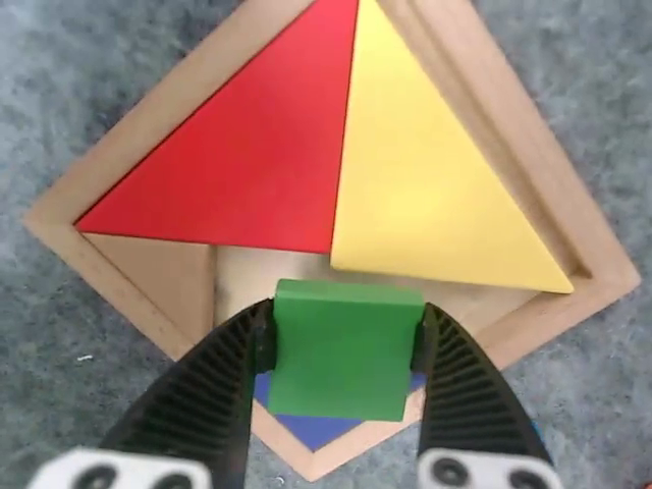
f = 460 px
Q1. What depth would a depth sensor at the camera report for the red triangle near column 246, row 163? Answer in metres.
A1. 0.117

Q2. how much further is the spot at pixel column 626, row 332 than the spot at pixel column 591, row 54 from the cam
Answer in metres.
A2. 0.026

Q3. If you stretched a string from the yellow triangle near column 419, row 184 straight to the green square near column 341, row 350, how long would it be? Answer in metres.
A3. 0.047

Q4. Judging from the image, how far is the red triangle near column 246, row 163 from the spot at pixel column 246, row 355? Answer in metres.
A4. 0.048

